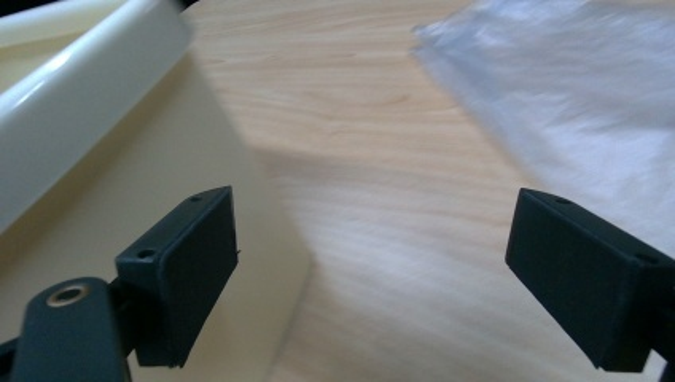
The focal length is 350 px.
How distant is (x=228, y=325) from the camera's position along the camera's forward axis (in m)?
0.137

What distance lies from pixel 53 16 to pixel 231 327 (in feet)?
0.443

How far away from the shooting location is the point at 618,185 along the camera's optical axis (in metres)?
0.172

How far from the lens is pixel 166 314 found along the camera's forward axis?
6.4cm

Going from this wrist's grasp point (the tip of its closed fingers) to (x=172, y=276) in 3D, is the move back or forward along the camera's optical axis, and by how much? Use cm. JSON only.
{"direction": "back", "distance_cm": 4.8}

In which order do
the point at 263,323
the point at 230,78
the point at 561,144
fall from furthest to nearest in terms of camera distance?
the point at 230,78
the point at 561,144
the point at 263,323

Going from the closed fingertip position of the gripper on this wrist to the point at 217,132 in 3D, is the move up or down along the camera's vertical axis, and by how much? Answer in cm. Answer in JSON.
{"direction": "up", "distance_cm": 2.8}

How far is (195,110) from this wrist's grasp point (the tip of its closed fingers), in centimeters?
6.5

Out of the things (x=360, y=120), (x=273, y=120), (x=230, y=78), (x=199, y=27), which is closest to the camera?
(x=360, y=120)

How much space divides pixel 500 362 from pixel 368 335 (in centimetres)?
5.7

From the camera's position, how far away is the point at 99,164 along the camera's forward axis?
0.086 metres

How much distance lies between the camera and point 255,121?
31.0 centimetres

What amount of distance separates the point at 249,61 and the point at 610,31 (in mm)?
332

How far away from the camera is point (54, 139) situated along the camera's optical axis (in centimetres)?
6.9

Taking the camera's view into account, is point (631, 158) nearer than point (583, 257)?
No

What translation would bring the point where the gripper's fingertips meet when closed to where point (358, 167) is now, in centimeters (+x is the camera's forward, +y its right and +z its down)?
(12.2, 0.6, -2.2)

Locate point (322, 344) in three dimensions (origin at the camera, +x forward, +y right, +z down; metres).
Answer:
(0.168, -0.007, 0.075)

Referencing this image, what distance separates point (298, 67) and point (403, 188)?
199mm

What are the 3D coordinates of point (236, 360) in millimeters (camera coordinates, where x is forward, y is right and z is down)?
(146, -43, 72)

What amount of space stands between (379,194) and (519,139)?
0.091m

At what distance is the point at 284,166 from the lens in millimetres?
259

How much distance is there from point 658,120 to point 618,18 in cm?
11.0

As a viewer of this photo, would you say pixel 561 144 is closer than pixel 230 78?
Yes

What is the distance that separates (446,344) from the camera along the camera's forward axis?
15.1 cm

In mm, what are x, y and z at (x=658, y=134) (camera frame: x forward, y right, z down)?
(182, 170, -30)

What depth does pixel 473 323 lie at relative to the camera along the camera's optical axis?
15.3 centimetres

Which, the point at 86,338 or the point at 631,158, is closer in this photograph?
the point at 86,338
